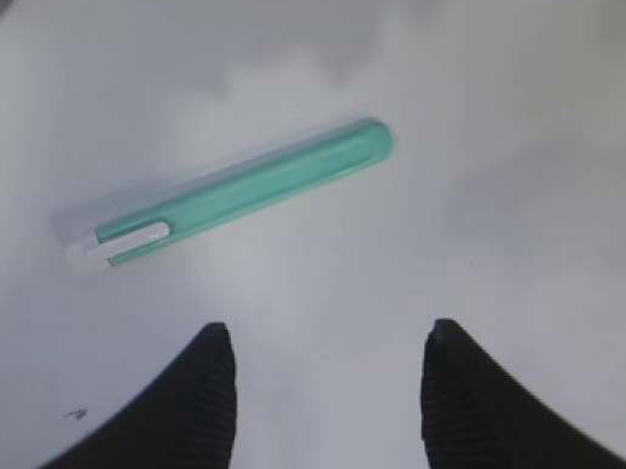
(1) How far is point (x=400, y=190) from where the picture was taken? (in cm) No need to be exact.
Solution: Approximately 24 centimetres
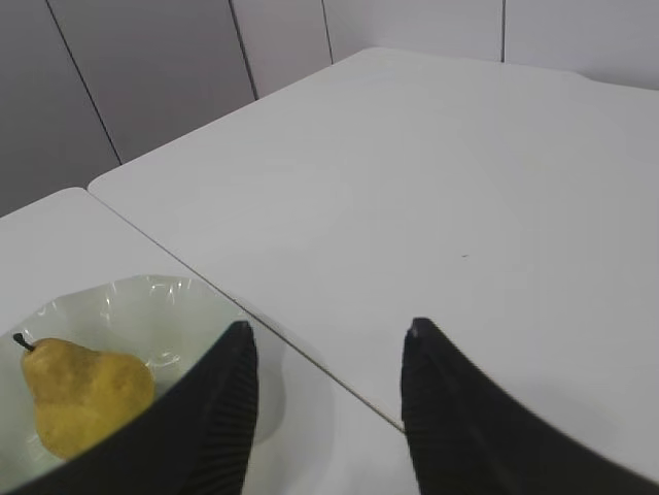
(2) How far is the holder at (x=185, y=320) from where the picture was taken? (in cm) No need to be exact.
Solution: Approximately 40 centimetres
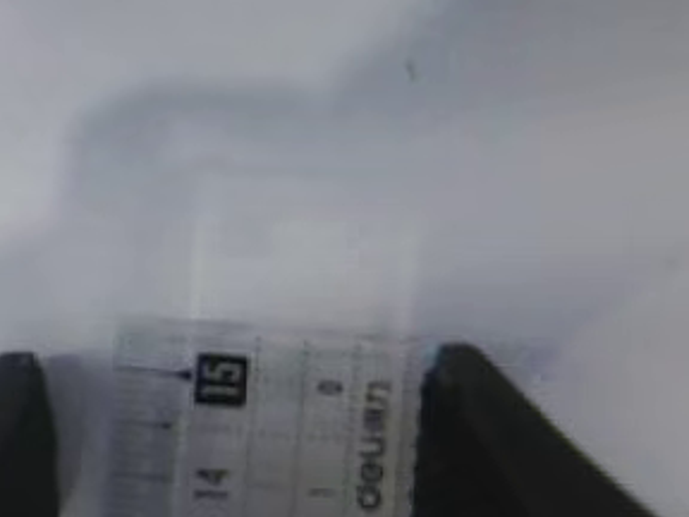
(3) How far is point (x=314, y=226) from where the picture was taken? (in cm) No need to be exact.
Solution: Approximately 13 centimetres
